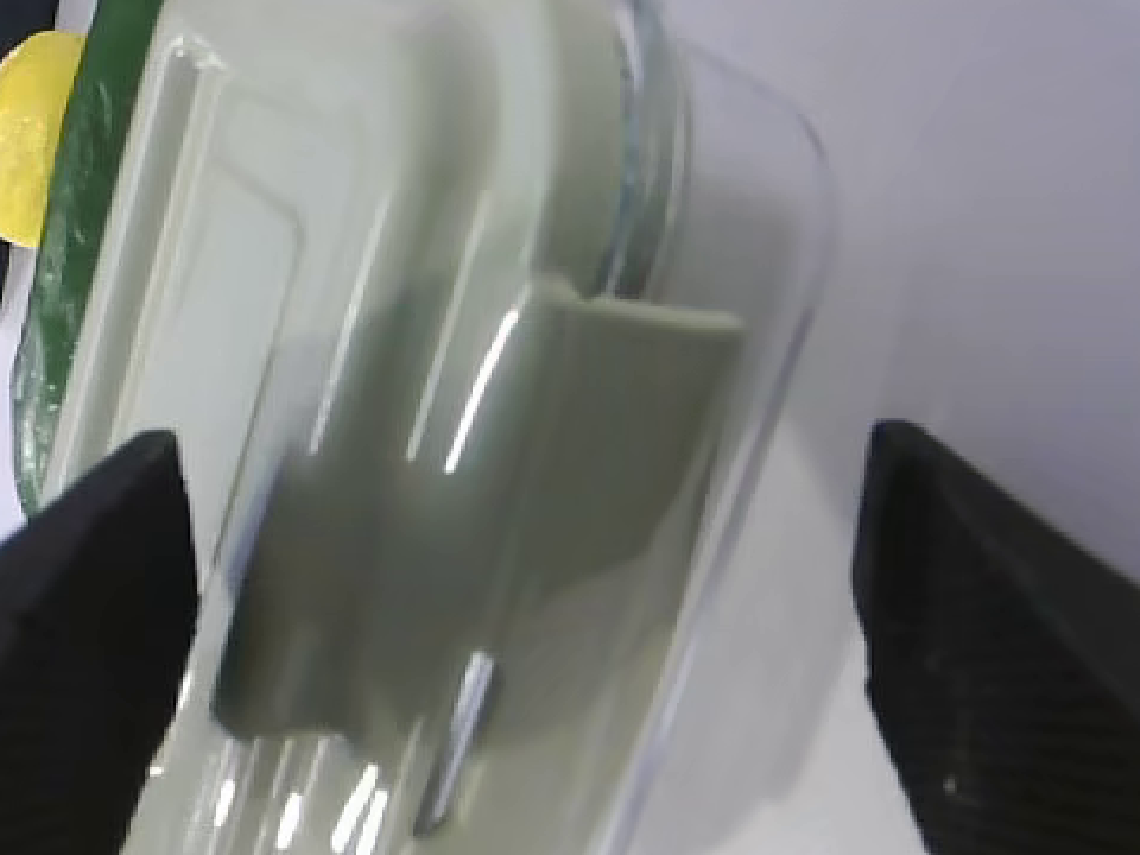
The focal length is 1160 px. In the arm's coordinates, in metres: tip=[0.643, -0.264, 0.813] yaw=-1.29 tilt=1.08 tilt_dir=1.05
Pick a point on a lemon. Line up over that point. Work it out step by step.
Lemon: pixel (5, 167)
Where the gripper would land: (518, 505)
Offset right in the image: about -0.227 m
Offset up in the image: about 0.103 m
Image right, in the arm's axes = (cos(yaw), sin(yaw)) = (cos(-1.29), sin(-1.29)) = (0.277, -0.961)
Image up, in the arm's axes = (-sin(yaw), cos(yaw)) = (0.961, 0.277)
Move = offset right * image right + offset up * image up = -0.227 * (0.277, -0.961) + 0.103 * (0.961, 0.277) = (0.036, 0.247) m
New position = tip + move = (0.643, -0.264) + (0.036, 0.247) = (0.679, -0.017) m
Distance to move = sqrt(0.036^2 + 0.247^2) = 0.250 m
Already lined up (within 0.02 m)? 0.250 >= 0.02, so no
